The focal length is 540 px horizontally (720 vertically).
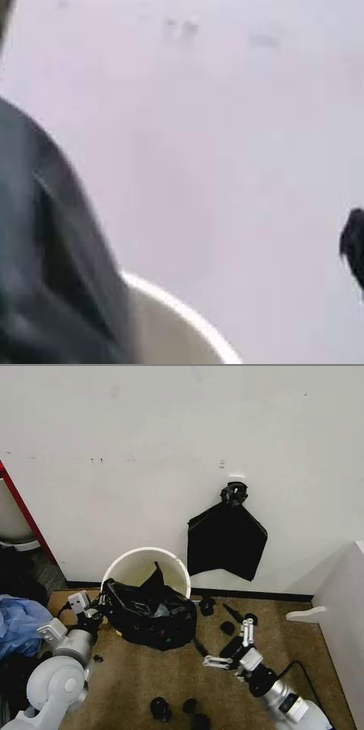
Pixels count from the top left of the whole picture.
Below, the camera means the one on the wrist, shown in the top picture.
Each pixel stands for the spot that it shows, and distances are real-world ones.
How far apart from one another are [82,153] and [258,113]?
232 millimetres

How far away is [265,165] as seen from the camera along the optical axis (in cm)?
57.7

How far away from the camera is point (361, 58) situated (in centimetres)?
55.1

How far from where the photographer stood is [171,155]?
0.632 m

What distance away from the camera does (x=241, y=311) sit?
0.559 metres

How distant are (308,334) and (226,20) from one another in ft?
0.878

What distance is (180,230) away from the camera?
608mm

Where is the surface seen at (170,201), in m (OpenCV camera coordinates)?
(-0.016, 0.017, 0.622)

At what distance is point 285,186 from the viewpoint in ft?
1.847

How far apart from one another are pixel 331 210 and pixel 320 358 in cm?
10.1

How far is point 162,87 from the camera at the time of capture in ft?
2.154

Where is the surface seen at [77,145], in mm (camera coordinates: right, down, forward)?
(-139, -36, 706)

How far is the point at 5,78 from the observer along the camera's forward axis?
79.7 cm

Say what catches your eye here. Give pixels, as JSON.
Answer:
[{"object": "bag", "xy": [25, 363]}]
